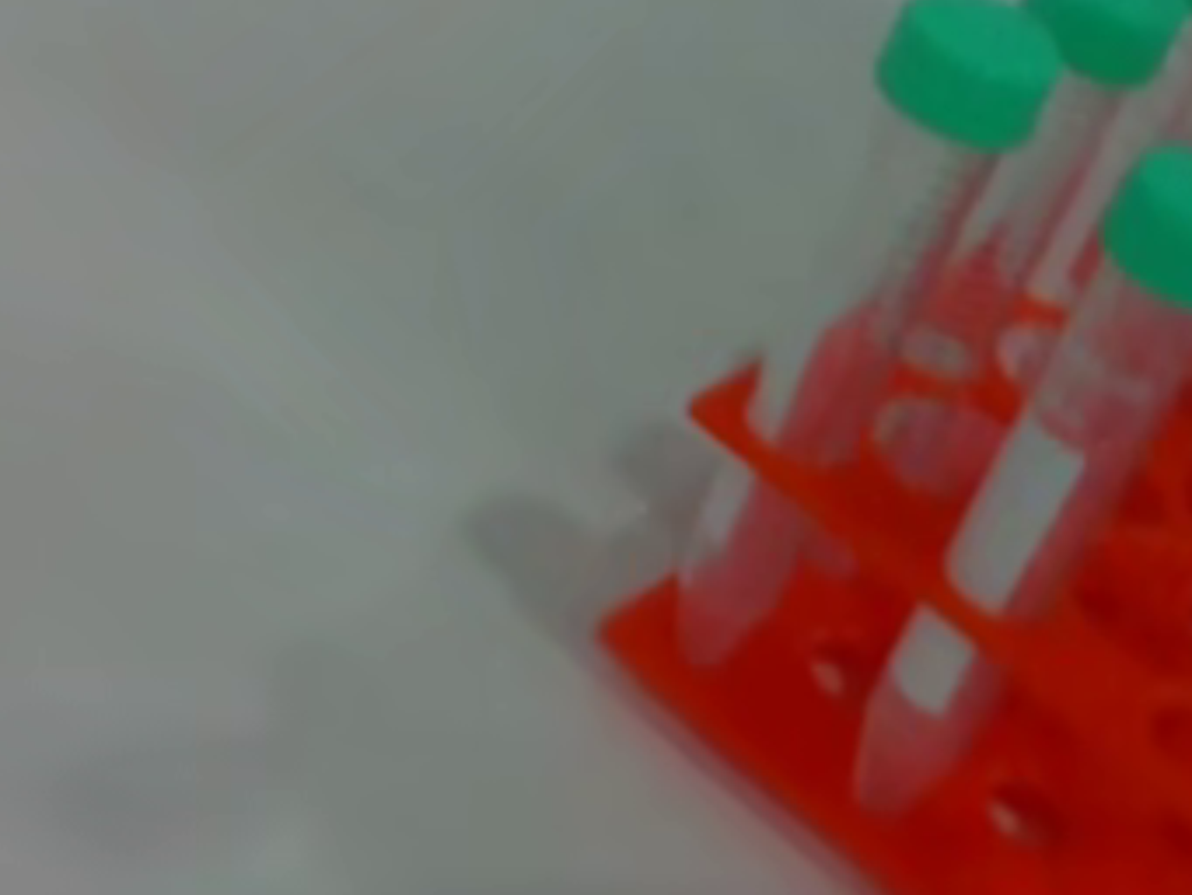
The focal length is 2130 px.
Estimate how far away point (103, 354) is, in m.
0.327
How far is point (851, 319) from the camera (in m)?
0.273
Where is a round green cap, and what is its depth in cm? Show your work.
Location: (973, 64)
Endpoints: (893, 29), (1043, 104)
Size in the image = sqrt((1043 - 893)^2 + (104 - 29)^2) = 168 px
Actual size: about 2.0 cm
Distance = focal length * actual size / size in the image = 2130 * 2.0 / 168 = 25.4 cm
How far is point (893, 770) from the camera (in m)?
0.301
